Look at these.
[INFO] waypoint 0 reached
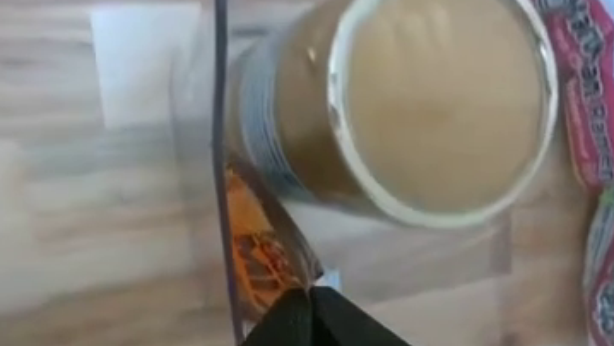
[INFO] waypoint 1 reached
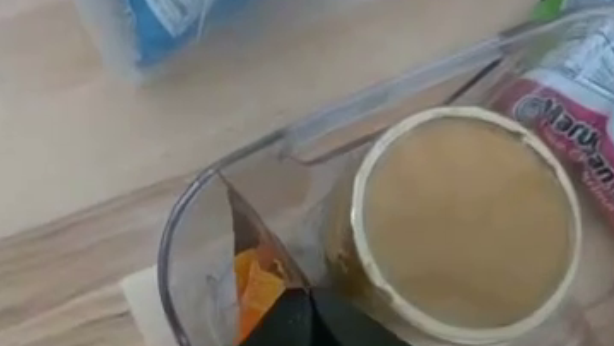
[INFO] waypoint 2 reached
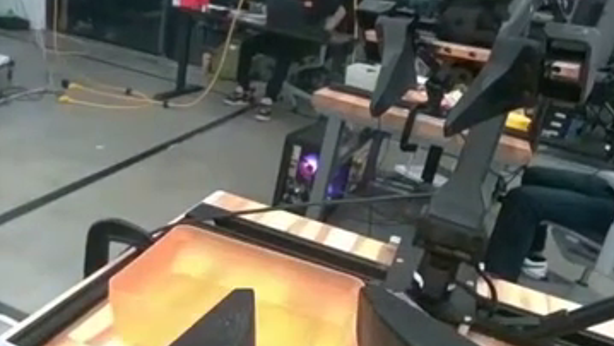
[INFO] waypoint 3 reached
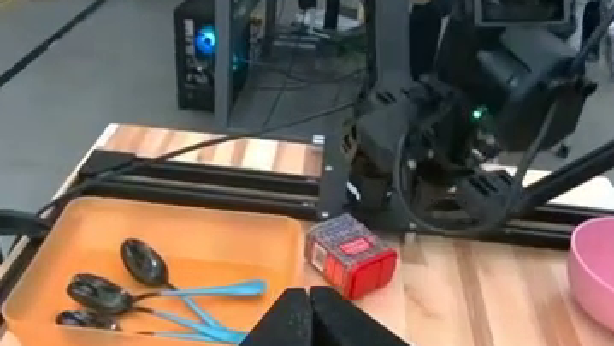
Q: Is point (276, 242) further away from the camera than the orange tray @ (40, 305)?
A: yes
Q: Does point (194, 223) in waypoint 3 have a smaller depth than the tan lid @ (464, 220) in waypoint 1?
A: no
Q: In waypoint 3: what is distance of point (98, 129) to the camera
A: approximately 255.9 cm
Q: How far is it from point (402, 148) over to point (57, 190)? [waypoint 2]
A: approximately 187.7 cm
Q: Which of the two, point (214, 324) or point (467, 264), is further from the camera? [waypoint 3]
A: point (467, 264)
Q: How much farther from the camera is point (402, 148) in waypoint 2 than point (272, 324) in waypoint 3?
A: 193.4 cm
